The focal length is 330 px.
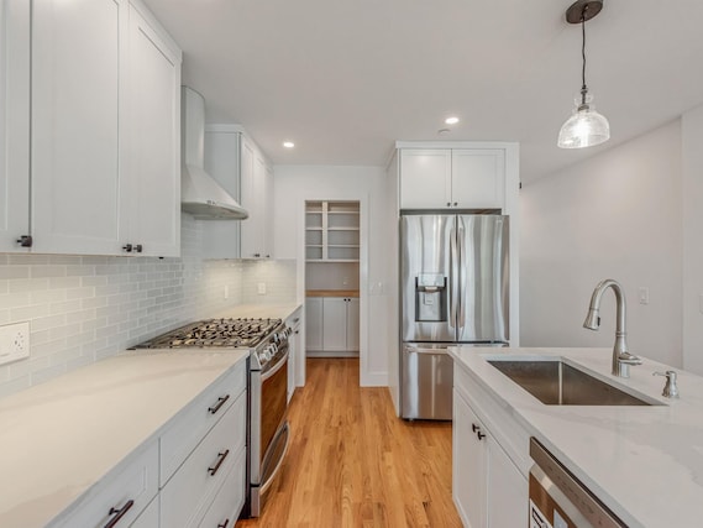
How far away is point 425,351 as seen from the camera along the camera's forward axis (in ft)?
9.28

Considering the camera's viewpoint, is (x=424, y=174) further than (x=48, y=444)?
Yes

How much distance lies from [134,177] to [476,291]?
250 cm

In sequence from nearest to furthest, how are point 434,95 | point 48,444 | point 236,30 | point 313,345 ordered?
point 48,444 → point 236,30 → point 434,95 → point 313,345

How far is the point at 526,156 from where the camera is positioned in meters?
3.38

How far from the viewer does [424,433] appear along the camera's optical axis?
8.86 feet

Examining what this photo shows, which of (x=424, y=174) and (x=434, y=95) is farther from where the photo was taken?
(x=424, y=174)

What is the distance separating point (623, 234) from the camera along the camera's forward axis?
302 centimetres

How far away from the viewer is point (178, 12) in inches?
56.5

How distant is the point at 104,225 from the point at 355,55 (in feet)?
4.54

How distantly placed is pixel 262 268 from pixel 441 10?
9.35 feet

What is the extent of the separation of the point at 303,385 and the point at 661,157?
12.6 ft

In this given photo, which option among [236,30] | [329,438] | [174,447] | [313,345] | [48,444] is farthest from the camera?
[313,345]

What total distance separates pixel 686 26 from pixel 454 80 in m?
1.01

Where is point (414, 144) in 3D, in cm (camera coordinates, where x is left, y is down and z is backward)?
(-56, -106, -295)

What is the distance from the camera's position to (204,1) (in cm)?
136

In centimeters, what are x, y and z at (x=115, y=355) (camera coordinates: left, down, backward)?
(112, 44, -159)

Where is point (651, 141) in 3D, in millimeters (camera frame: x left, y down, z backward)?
(-2457, -1001, -2704)

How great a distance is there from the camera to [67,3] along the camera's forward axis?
1015mm

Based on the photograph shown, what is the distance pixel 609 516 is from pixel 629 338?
3000 millimetres

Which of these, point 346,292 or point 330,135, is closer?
point 330,135

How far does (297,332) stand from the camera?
3341 mm

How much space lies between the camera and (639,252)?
113 inches
